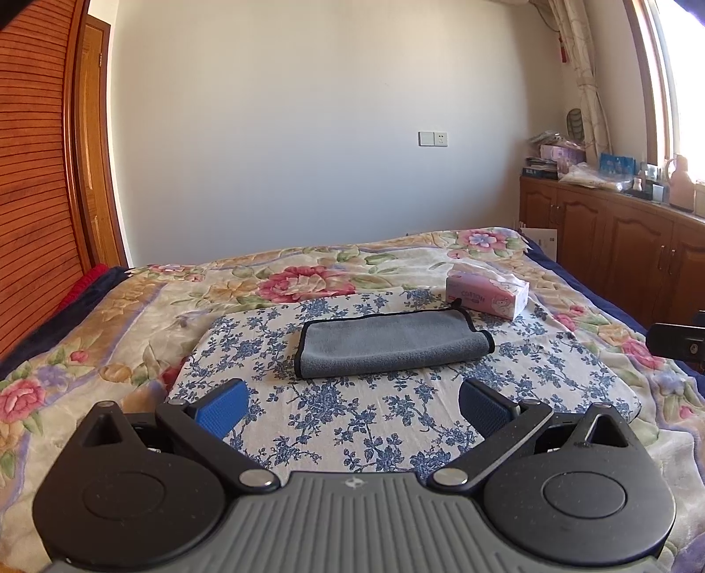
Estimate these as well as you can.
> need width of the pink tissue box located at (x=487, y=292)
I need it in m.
roughly 0.084 m
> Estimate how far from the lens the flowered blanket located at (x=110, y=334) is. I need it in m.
About 0.592 m from the camera.
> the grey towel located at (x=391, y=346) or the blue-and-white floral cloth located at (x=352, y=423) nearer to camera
The blue-and-white floral cloth is closer to the camera.
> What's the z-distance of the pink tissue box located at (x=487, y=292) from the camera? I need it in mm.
I'd estimate 592 mm.
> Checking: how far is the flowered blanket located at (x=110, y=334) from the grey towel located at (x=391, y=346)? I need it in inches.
Close to 24.5 in.
